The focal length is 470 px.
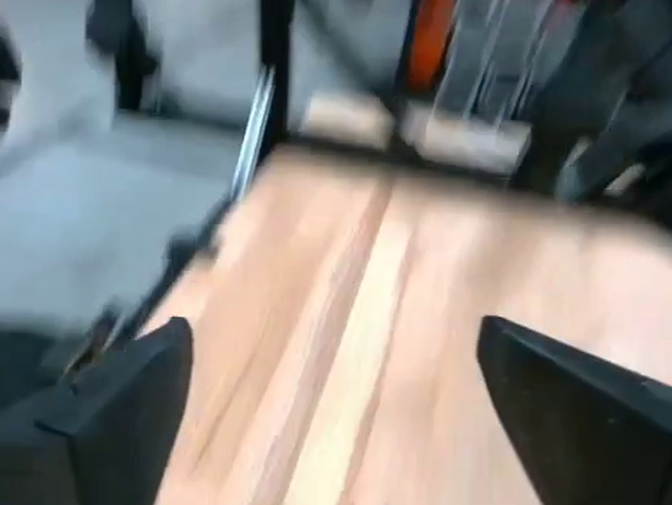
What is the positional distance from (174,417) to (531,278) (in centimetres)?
50.2

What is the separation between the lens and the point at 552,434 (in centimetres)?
8.4

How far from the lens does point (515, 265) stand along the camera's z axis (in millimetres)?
543

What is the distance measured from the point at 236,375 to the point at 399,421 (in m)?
0.145

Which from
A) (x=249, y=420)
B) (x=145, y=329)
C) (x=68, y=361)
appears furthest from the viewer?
(x=145, y=329)

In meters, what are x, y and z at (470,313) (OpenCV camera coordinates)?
(0.134, 0.061, 0.484)

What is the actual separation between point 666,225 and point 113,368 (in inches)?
10.66

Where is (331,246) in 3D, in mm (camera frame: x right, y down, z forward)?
(-6, -6, 544)

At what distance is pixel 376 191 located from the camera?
0.632m

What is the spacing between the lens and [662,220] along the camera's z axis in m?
0.251

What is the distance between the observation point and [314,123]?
2.402ft

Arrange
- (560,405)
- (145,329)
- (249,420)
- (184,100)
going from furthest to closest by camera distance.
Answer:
(184,100), (145,329), (249,420), (560,405)

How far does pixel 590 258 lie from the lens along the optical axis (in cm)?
56.0

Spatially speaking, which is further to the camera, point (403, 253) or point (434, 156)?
point (434, 156)

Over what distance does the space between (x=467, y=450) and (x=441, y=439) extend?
21 millimetres

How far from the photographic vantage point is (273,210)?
58.7cm

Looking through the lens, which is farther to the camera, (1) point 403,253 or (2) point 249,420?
(1) point 403,253

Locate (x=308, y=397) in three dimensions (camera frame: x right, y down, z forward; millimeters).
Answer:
(-24, 124, 398)

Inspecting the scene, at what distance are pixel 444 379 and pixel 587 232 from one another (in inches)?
11.96

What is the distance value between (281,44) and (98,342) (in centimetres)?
41.0

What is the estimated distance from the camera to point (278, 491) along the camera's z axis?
0.338 metres

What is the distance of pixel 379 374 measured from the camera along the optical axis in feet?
1.384

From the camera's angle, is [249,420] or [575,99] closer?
[249,420]
